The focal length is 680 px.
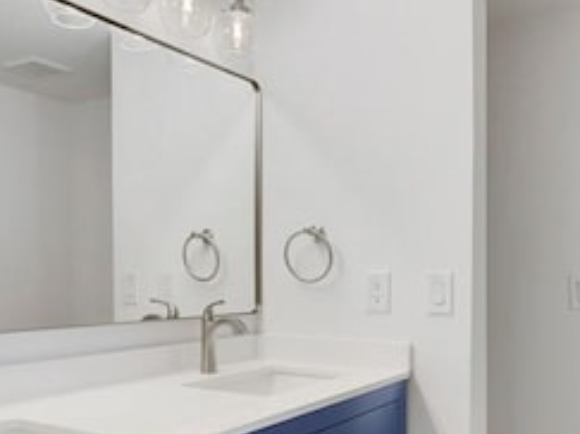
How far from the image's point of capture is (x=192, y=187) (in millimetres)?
2130

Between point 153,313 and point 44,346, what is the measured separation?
0.36 metres

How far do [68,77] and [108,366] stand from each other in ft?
2.47

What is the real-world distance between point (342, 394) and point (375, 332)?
1.45ft

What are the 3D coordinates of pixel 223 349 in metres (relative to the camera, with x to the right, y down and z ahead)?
(-0.20, 0.42, 2.13)

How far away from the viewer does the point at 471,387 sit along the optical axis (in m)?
1.83

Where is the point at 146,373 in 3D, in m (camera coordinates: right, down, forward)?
(-0.40, 0.45, 1.92)

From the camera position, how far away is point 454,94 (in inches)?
75.0

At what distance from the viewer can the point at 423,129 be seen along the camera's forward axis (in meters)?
1.95

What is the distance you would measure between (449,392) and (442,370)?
0.21 feet

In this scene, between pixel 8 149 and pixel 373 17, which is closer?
pixel 8 149

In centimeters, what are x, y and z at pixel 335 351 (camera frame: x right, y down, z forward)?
(14, 42, 206)

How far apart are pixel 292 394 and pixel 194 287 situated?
0.64 metres

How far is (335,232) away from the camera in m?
2.10

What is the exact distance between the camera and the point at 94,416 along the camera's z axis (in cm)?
140

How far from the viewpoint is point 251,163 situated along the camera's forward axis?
7.48 feet

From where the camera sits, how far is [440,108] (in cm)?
193

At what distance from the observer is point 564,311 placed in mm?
2324

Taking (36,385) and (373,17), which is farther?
(373,17)

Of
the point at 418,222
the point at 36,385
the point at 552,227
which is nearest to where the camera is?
the point at 36,385

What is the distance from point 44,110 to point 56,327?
0.54 metres

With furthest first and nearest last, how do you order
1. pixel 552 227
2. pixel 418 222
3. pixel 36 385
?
pixel 552 227 > pixel 418 222 > pixel 36 385

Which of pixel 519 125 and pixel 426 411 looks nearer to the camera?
pixel 426 411
